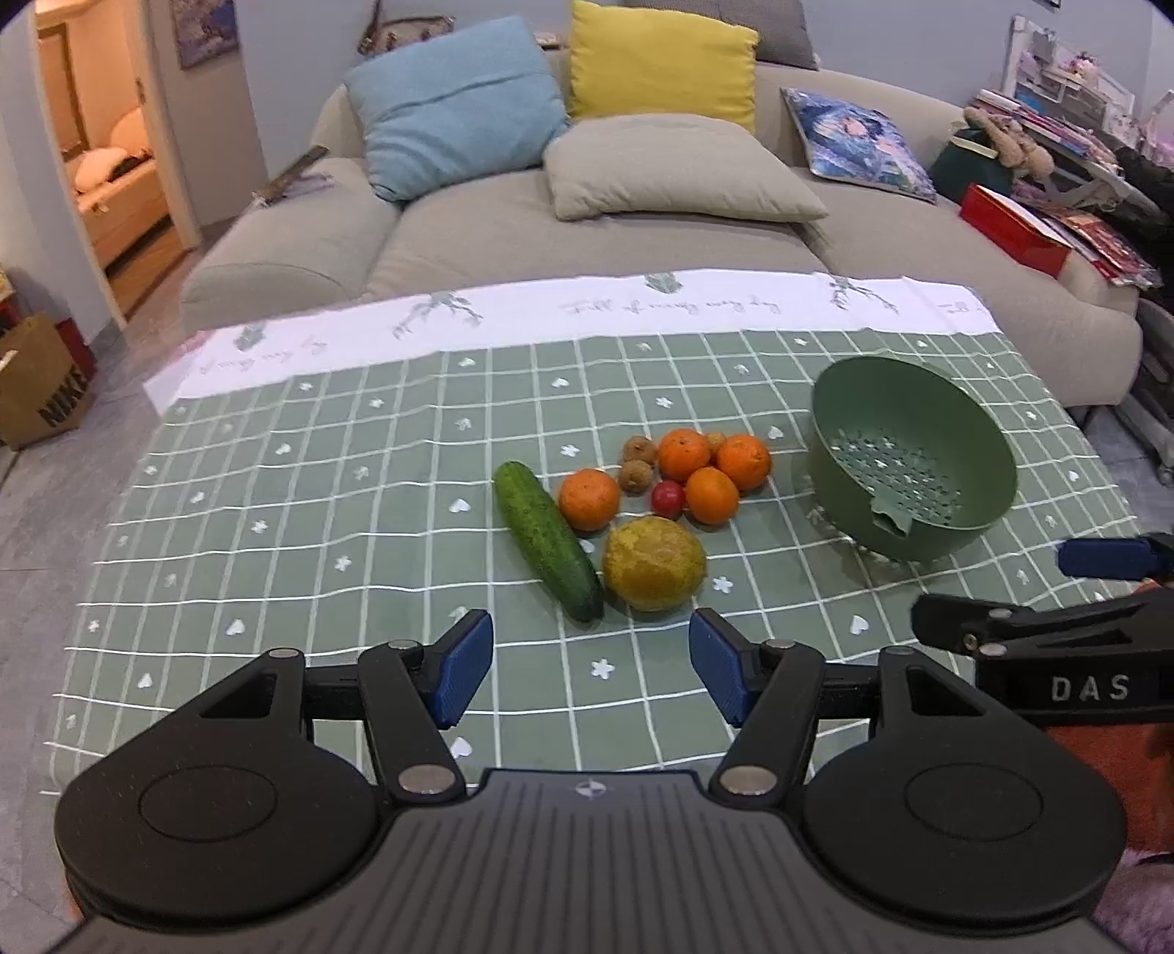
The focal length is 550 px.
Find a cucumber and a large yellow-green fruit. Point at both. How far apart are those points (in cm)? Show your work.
Cucumber: pixel (547, 540), depth ≈ 36.6 cm
Large yellow-green fruit: pixel (654, 563), depth ≈ 32.9 cm
Difference across the image ≈ 6.8 cm
Depth difference = 36.6 − 32.9 = 3.7 cm
Total distance = √(difference across the image² + depth difference²) = √(6.8² + 3.7²) = 7.7 cm
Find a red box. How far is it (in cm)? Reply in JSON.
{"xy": [1017, 235], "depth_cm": 79.8}
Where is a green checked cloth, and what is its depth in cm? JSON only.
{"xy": [331, 500], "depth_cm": 43.2}
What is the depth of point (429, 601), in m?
0.371
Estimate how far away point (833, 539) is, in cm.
40.1
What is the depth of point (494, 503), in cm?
43.0
